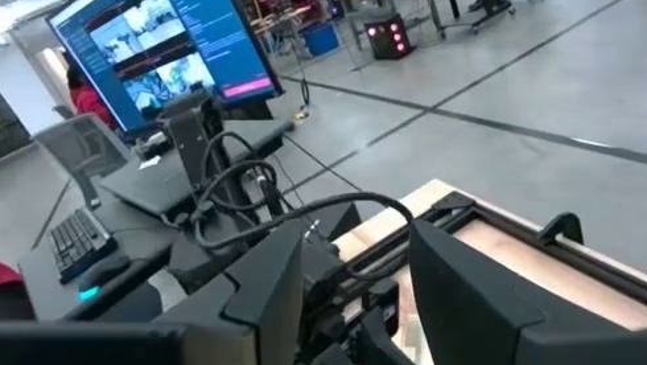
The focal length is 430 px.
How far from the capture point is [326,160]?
3335 millimetres

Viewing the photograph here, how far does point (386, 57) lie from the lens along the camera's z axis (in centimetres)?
506.9

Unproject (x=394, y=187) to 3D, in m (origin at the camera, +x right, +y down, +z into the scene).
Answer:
(0.441, 0.026, 2.707)

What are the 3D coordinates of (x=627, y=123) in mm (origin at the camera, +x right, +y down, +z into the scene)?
(1689, -328, 2379)

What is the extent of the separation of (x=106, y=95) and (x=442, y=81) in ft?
10.361

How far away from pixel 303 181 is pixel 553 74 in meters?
2.033

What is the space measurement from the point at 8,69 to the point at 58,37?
4286mm

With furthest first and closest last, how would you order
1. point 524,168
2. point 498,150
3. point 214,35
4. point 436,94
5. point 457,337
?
point 436,94 > point 498,150 > point 524,168 > point 214,35 > point 457,337

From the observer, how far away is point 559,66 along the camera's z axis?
3.275m

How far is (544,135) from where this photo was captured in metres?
2.575

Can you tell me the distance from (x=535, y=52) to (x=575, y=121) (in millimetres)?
1333

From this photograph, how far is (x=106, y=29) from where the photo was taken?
1.132 metres

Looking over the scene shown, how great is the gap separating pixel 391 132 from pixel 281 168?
3.052 feet

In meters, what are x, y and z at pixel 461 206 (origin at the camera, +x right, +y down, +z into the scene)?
(0.255, 0.044, 0.800)

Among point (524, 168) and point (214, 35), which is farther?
point (524, 168)

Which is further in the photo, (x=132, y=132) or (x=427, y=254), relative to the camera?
(x=132, y=132)

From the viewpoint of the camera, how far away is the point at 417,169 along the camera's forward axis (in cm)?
277.7

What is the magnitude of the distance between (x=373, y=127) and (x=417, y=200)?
2.687 meters

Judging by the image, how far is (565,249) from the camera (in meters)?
0.637

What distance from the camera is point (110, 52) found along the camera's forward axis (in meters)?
1.181

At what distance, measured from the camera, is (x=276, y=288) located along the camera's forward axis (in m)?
0.072

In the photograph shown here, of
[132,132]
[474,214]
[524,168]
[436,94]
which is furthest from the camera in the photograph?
[436,94]

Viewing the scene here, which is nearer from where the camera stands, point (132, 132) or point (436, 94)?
point (132, 132)
